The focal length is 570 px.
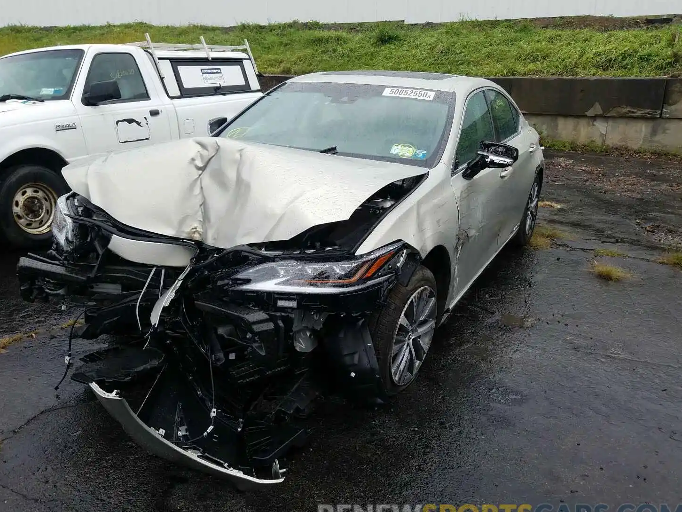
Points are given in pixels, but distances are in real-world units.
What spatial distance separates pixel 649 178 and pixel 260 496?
28.3ft

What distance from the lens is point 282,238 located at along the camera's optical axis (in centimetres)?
270

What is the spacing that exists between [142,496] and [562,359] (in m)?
2.83

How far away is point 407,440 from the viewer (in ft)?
10.1

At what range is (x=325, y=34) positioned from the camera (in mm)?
15611

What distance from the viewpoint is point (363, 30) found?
1586 cm

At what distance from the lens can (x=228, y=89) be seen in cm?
782

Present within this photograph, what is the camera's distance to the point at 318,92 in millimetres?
4397

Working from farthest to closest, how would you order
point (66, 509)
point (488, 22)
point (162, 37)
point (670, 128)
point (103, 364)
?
point (162, 37)
point (488, 22)
point (670, 128)
point (103, 364)
point (66, 509)

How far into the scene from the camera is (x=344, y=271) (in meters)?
2.65

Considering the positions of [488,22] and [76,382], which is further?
[488,22]

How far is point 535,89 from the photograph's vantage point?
1120cm

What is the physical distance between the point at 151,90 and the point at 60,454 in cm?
496

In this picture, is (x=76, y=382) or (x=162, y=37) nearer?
(x=76, y=382)

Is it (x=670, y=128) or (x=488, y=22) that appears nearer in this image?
(x=670, y=128)

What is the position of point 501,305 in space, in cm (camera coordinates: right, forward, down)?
(134, 476, 42)

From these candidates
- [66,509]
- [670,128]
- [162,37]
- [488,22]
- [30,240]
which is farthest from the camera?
[162,37]

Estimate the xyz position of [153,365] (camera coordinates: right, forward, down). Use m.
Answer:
(-0.96, 2.86, 0.56)

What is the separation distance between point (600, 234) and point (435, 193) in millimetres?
3992

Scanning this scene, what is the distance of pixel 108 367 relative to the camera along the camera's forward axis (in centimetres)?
294

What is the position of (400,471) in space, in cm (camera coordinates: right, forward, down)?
(30, 285, 109)

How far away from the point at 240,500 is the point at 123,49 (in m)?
5.74

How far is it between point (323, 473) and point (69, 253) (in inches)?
72.5
